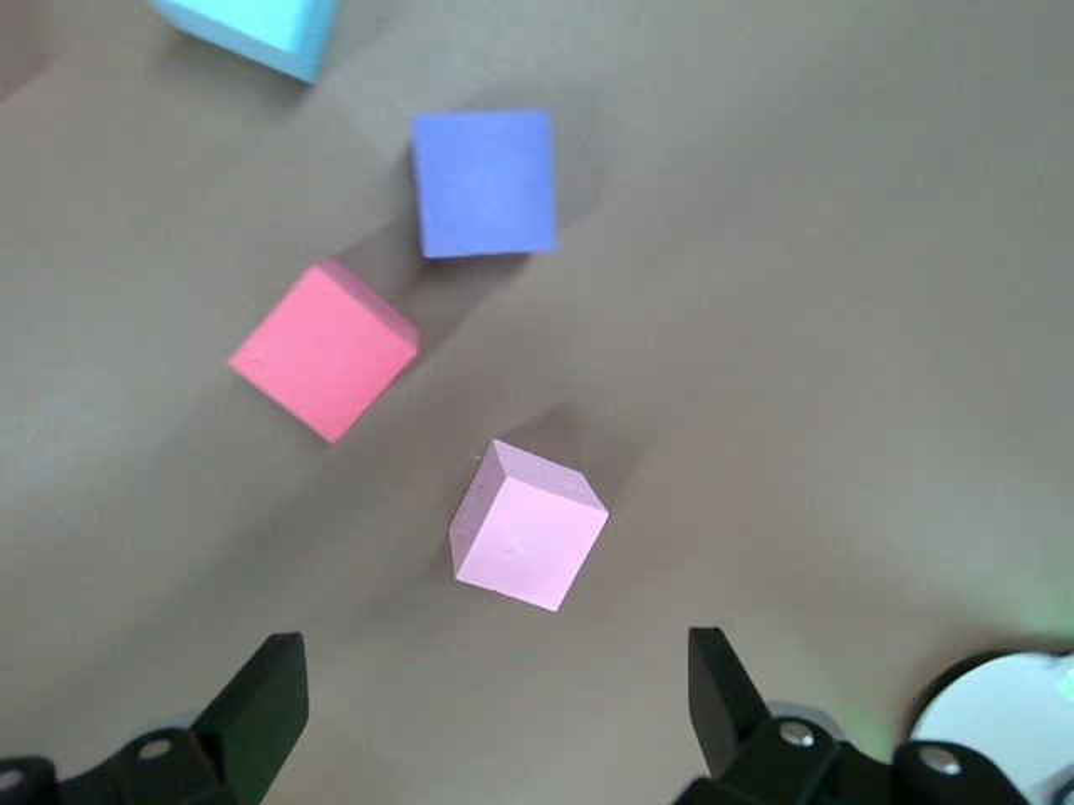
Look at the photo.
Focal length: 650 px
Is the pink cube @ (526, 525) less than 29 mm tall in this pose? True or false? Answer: false
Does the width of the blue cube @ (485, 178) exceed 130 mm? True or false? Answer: false
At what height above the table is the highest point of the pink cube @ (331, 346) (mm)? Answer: Measured up from the table, the highest point of the pink cube @ (331, 346) is at 58 mm.
